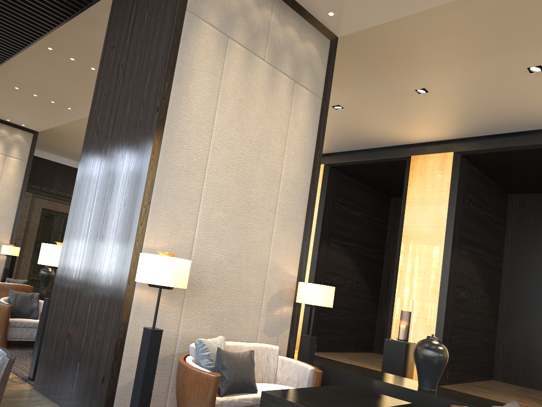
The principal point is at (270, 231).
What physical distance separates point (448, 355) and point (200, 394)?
7.49 feet

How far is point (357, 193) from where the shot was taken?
11414 mm

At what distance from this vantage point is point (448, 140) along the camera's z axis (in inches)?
339

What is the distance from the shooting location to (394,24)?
5.38 meters

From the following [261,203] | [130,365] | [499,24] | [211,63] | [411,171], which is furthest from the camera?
[411,171]

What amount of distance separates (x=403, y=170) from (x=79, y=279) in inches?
302

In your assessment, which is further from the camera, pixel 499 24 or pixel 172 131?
pixel 499 24

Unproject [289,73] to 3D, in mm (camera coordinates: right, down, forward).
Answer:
(195, -1639, 4869)

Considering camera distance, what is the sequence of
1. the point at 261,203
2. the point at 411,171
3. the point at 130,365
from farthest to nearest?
the point at 411,171
the point at 261,203
the point at 130,365

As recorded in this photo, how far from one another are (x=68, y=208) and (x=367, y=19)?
1272cm

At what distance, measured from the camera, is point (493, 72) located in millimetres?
6086

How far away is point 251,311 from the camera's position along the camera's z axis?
4.53 meters

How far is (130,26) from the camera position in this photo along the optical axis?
434cm

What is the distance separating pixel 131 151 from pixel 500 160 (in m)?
7.09

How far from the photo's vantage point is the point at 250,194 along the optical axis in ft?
14.7

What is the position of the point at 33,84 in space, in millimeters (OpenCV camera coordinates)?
(-4259, -2624, 8388)

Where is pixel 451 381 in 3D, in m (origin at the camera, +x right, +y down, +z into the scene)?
(3.25, 2.71, 8.46)

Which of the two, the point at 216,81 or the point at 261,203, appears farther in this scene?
the point at 261,203

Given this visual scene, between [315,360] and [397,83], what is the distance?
518 centimetres

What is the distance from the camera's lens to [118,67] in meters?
4.34

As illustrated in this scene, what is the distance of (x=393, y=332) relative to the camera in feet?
26.7

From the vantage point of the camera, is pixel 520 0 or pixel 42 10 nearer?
pixel 520 0

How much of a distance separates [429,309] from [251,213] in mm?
5122
